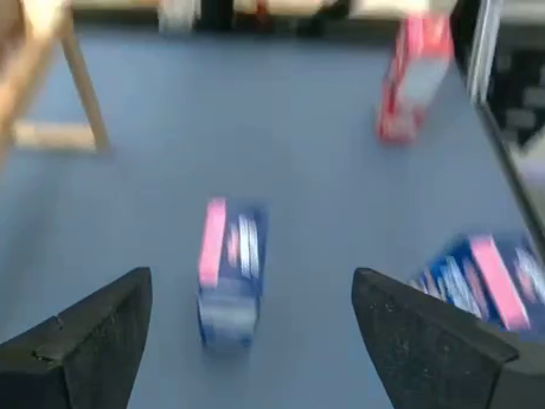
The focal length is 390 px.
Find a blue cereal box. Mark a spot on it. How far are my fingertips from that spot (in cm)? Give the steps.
Where the fingertips would meet: at (254, 284), depth ≈ 11.0 cm
Blue cereal box: at (232, 254), depth ≈ 24.2 cm
Ahead = object depth − fingertip depth = 24.2 − 11.0 = 13.2 cm
Right of the fingertips ≈ -0.1 cm
Down from the fingertips ≈ 0.4 cm
Straight-line distance = √(ahead² + right² + down²) = √(13.2² + (-0.1)² + 0.4²) = 13.2 cm
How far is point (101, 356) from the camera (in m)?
0.07
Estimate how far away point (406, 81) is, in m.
0.40
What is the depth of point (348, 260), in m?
0.38
